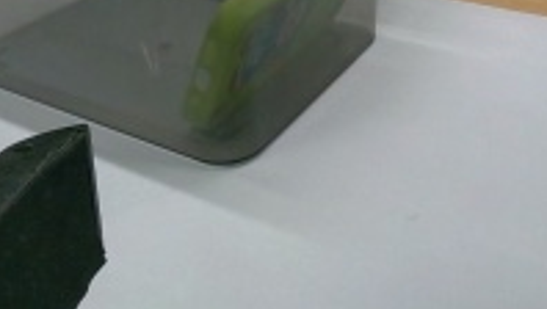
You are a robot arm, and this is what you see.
The estimated depth of the spot at column 448, row 277 from the camera is 0.219 m.
The distance of the spot at column 504, row 89 from the spot at column 446, row 131 is about 0.054 m.
The segment joining the spot at column 324, row 59 and the spot at column 167, row 12 has a length of 0.101 m.
Along the camera's viewing axis, the spot at column 167, row 12 is 0.239 m out.
The camera's distance to the spot at column 504, row 89 is greater than its distance to the spot at column 321, row 169 by 0.044 m.
Measured from the camera, the spot at column 324, row 59 is 0.312 m away.
distance from the spot at column 448, row 277 to the spot at column 244, row 169 is roughly 0.103 m
The spot at column 446, row 131 has a depth from the camera of 0.289 m.
